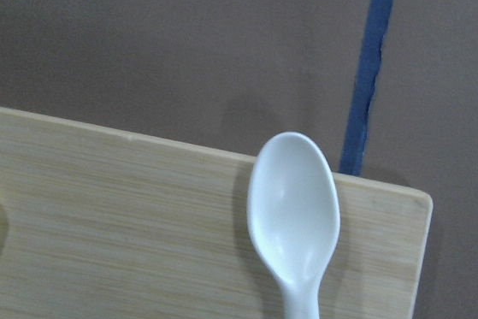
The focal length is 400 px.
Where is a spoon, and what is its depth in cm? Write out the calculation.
Pixel: (293, 213)
Opposite edges: (251, 239), (337, 239)
Span in the image = 337 - 251 = 86 px
Actual span ≈ 3.1 cm
Distance from the camera = focal length · actual span / span in the image = 400 · 3.1 / 86 = 14.4 cm
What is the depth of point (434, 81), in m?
0.172
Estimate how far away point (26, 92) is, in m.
0.166
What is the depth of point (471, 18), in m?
0.173
